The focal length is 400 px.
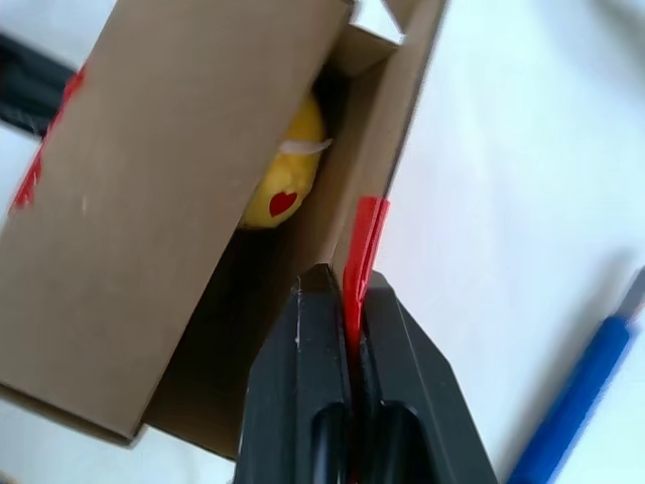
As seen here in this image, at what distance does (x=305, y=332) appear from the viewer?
6.4 centimetres

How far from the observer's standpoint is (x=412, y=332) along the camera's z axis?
67mm

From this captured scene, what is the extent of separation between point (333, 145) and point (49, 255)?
0.107 m

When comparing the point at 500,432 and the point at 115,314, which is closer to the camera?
the point at 115,314

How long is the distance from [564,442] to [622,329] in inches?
2.29

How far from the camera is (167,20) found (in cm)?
10.7

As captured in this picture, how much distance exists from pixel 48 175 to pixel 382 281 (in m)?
0.090

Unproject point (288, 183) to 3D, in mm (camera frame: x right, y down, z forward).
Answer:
(-10, -22, 152)

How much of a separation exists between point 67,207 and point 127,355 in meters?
0.041

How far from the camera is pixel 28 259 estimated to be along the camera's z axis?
99 mm

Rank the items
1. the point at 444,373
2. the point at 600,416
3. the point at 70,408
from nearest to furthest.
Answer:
the point at 444,373 < the point at 70,408 < the point at 600,416

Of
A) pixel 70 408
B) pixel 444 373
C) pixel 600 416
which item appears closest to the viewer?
pixel 444 373

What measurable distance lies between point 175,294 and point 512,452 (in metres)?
0.174

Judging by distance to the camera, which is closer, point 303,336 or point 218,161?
point 303,336

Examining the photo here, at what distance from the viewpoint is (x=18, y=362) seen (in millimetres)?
93

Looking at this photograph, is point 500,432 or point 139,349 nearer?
point 139,349

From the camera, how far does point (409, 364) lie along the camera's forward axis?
62mm

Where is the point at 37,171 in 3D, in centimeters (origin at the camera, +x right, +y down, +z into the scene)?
(-7.3, -1.8, 10.3)

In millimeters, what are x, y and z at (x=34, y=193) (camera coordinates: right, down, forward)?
(-72, -12, 101)

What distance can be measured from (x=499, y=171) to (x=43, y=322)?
0.199 m

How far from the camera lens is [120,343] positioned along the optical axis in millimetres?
98

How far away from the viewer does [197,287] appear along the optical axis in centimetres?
10.2

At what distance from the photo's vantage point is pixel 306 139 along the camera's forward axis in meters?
0.149
